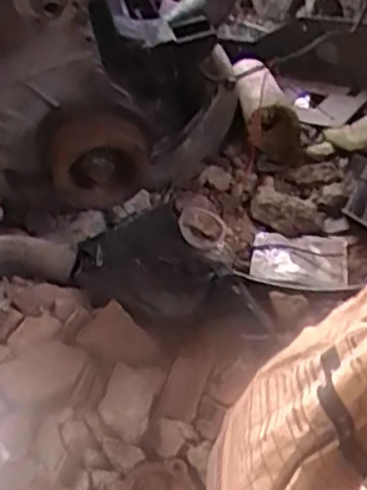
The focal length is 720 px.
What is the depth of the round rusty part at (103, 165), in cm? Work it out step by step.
Endpoints: (46, 159), (148, 159)
Physical span ≈ 13.0 cm
Span in pixels = 148 − 46 = 102 px
Depth = focal length × physical span / span in pixels = 720 × 13.0 / 102 = 91.8 cm
